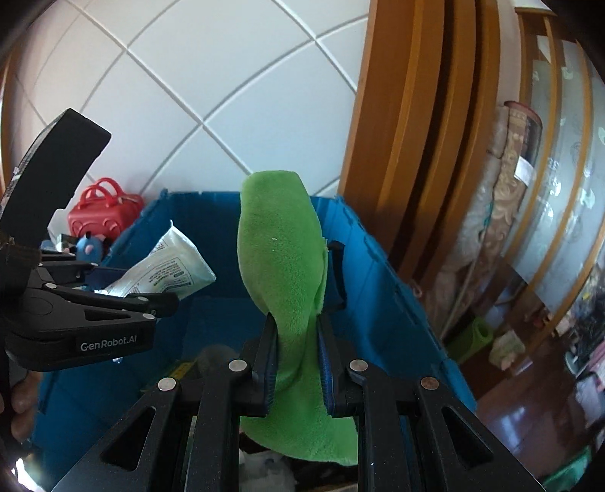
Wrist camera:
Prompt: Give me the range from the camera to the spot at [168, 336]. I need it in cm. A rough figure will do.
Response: 31 cm, roughly.

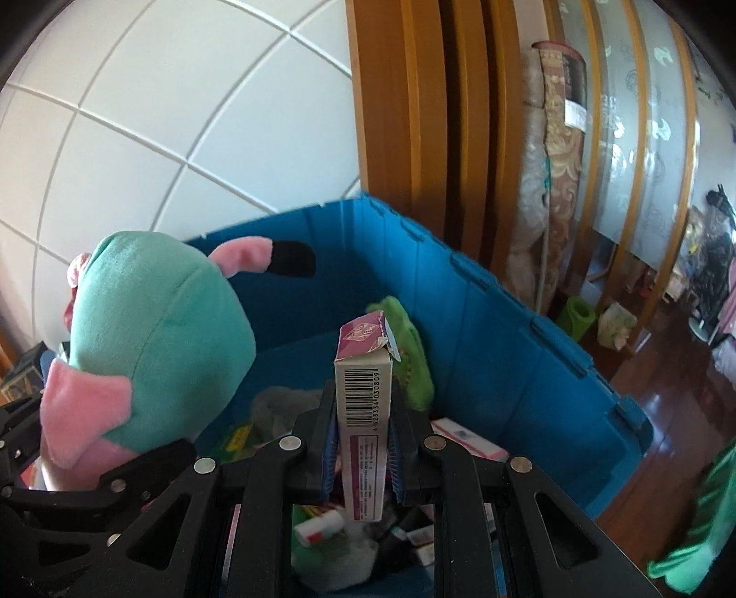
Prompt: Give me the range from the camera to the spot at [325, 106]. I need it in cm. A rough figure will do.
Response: 53 cm, roughly.

